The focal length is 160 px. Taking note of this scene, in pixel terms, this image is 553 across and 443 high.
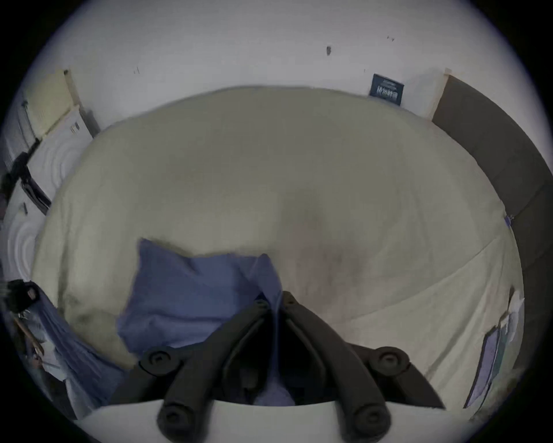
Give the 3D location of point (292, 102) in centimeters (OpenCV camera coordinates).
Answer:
(4.5, -34.2, 38.9)

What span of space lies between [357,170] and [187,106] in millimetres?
621

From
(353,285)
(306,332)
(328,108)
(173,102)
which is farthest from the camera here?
(173,102)

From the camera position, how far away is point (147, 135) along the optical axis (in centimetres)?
35.0

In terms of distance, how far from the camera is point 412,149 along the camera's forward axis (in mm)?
264

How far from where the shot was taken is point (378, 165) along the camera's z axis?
22.9cm

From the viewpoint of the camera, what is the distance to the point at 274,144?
0.841ft

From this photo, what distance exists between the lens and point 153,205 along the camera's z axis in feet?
0.69

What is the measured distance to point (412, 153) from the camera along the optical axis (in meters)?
0.26

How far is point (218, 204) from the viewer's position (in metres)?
0.21

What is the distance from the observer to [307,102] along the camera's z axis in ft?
1.28

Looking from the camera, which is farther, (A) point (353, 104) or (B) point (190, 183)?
(A) point (353, 104)

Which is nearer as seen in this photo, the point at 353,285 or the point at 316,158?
the point at 353,285

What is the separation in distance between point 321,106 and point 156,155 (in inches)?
17.27

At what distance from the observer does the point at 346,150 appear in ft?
0.81

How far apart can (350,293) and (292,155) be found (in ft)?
0.68

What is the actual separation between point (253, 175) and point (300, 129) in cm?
15.7

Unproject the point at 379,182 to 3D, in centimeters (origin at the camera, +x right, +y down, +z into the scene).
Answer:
(15.3, -5.8, 21.0)

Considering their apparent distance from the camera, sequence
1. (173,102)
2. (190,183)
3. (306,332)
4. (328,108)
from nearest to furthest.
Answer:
(306,332) < (190,183) < (328,108) < (173,102)

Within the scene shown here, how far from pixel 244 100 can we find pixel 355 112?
342 mm

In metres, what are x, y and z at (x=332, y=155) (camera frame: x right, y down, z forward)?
(0.090, -0.108, 0.240)

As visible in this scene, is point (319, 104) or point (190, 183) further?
point (319, 104)

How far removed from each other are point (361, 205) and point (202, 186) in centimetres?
22.1
